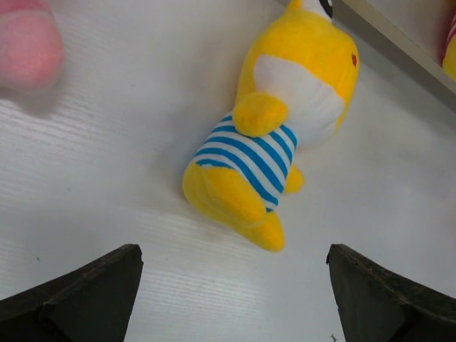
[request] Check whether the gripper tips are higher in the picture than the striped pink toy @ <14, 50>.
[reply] no
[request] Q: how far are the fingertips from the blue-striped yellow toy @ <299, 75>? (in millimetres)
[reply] 142 mm
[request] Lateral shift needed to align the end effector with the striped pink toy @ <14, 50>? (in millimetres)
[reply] left 109 mm
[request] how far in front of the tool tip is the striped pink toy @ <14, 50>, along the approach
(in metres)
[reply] 0.087 m
